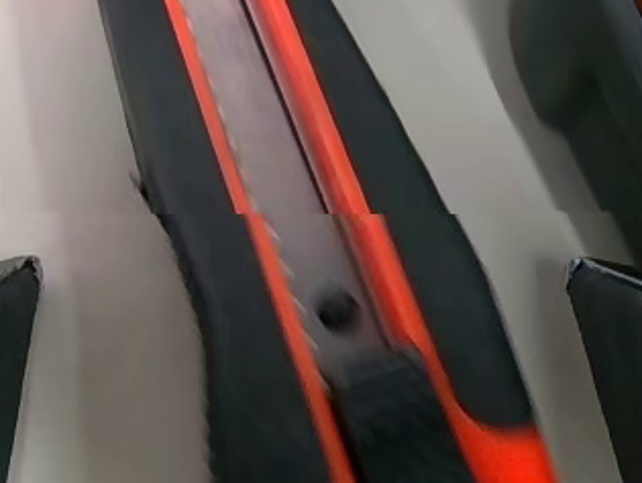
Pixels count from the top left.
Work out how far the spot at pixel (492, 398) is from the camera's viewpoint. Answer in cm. I'd estimate 8.7 cm.
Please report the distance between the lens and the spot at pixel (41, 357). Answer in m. About 0.098 m.
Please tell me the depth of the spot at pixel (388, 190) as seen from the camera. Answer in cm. I'd estimate 9.3 cm.
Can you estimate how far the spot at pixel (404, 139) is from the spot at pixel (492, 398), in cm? Around 3.1 cm.
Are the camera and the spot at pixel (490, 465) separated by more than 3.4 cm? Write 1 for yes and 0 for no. 1
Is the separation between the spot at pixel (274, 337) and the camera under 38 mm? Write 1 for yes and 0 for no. 0
